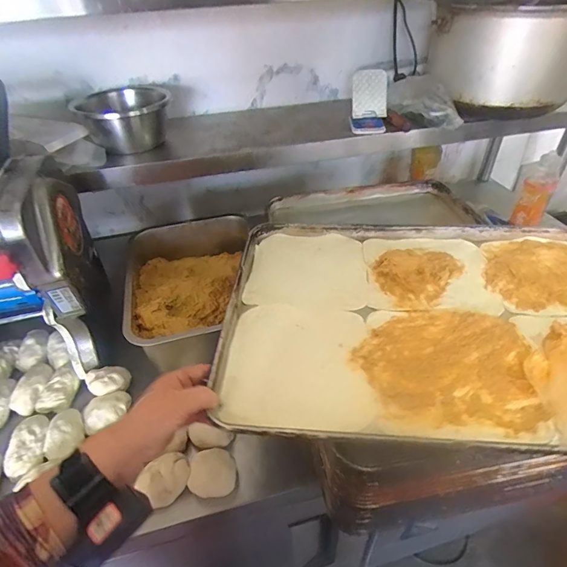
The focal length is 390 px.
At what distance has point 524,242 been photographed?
669 mm

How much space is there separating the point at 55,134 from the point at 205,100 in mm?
389

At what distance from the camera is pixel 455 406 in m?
0.435

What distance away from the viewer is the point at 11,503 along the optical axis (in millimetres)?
340

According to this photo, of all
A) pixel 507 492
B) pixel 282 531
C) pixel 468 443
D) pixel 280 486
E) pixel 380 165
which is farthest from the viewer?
pixel 380 165

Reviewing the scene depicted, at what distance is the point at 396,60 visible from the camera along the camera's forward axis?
0.986 metres

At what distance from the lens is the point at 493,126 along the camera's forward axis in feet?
2.908

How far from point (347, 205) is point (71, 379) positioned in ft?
2.141

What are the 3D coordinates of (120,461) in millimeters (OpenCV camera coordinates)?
(-156, 171, 372)

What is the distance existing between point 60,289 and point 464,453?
561 mm

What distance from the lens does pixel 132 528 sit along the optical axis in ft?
1.134

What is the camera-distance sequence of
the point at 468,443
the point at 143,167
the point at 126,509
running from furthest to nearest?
the point at 143,167
the point at 468,443
the point at 126,509

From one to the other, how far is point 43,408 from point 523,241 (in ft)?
2.829

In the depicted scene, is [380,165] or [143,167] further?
[380,165]

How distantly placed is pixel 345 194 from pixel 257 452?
561 mm

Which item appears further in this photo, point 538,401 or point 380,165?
point 380,165

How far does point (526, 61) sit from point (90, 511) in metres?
1.041

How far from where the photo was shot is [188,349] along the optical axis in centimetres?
66.7

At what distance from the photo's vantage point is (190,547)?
2.004 feet

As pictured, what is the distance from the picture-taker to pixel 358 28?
3.126 ft

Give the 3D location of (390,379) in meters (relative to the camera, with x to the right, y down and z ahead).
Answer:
(0.129, 0.116, 0.469)

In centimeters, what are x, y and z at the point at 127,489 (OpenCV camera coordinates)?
(-14.5, 19.2, 36.0)

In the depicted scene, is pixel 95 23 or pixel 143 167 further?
pixel 143 167
